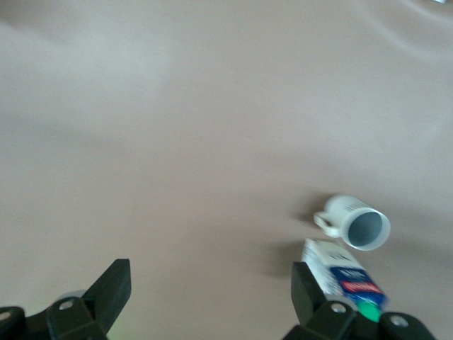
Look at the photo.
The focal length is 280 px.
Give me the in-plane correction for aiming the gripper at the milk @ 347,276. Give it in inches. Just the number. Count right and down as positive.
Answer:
[8.7, 5.9]
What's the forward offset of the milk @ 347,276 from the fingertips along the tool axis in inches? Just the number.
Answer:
12.2
